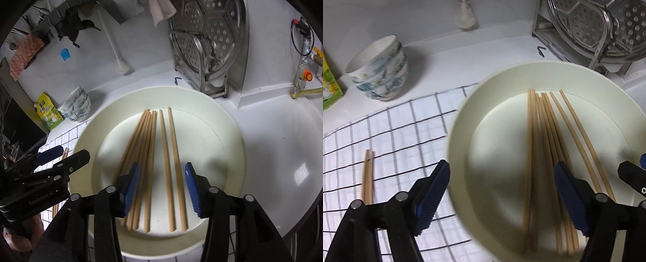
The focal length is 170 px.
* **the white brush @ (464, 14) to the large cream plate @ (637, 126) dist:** 40cm
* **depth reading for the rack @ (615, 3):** 17cm
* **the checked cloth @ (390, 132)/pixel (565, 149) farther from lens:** the checked cloth @ (390, 132)
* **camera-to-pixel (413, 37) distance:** 33cm
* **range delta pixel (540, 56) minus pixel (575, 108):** 11cm
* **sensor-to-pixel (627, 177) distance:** 11cm
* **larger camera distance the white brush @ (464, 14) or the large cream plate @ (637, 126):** the white brush
